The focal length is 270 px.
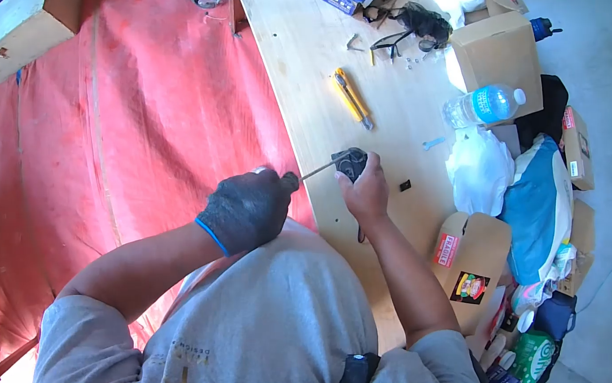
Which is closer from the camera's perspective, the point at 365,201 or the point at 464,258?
the point at 365,201

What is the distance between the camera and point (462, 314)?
0.567m

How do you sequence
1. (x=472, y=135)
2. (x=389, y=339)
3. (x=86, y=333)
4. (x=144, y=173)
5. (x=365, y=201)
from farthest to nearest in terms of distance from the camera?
(x=144, y=173), (x=389, y=339), (x=472, y=135), (x=365, y=201), (x=86, y=333)

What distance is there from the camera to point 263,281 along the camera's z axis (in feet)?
0.955

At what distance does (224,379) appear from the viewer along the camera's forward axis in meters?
0.160

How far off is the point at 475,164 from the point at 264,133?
98.3 cm

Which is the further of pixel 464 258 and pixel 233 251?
pixel 464 258

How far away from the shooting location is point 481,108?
1.602 feet

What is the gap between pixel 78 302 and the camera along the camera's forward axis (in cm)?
19.8

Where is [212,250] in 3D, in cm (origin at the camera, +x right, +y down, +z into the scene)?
(-11.4, 7.2, 31.4)

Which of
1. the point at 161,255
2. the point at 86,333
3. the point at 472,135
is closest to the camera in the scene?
the point at 86,333

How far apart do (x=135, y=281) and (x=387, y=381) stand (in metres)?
0.292

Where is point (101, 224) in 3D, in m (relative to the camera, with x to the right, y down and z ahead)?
(-1.057, 0.155, 1.114)

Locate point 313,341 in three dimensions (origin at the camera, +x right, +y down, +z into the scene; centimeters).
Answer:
(1.1, 14.3, 23.4)

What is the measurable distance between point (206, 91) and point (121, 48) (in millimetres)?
584

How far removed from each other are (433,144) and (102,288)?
2.367 ft

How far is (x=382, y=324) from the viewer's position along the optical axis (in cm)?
63.4

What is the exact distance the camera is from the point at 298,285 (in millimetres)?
299

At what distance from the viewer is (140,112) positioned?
1.090 m

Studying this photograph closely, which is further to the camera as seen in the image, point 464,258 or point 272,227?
point 464,258

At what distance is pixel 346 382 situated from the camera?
0.636 ft

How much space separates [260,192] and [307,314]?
157 mm

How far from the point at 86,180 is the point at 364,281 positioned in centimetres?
140.6
